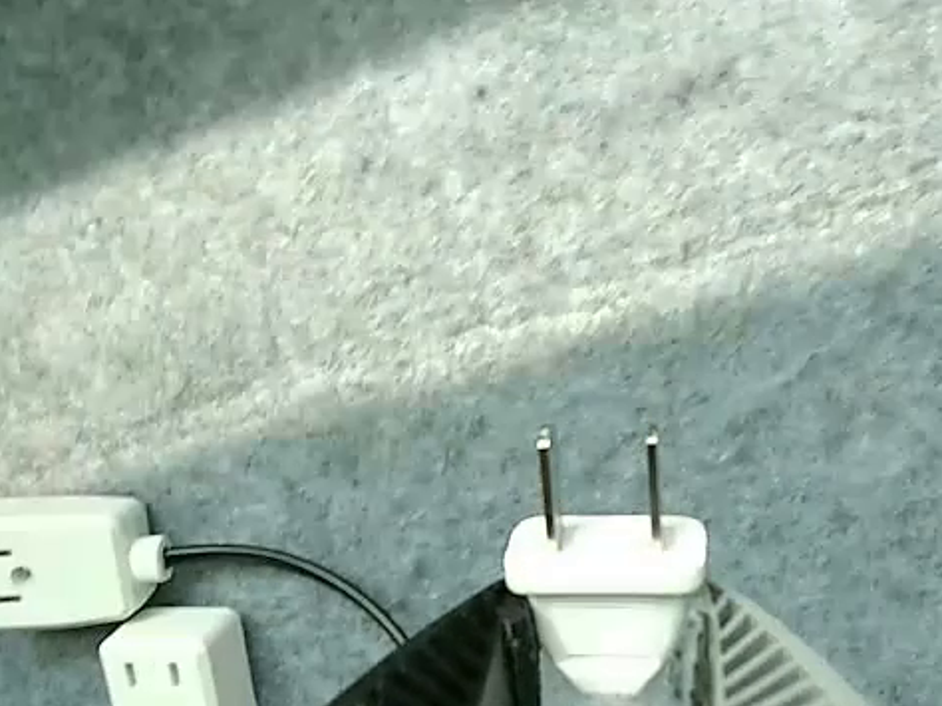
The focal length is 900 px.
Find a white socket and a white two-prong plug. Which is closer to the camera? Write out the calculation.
White socket: at (44, 561), depth ≈ 22.4 cm
White two-prong plug: at (605, 579), depth ≈ 12.1 cm
Depths: 12.1 < 22.4
Answer: white two-prong plug
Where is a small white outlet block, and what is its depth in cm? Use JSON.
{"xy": [165, 699], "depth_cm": 23.5}
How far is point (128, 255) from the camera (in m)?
0.22
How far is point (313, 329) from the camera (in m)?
0.22
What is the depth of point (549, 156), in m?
0.20
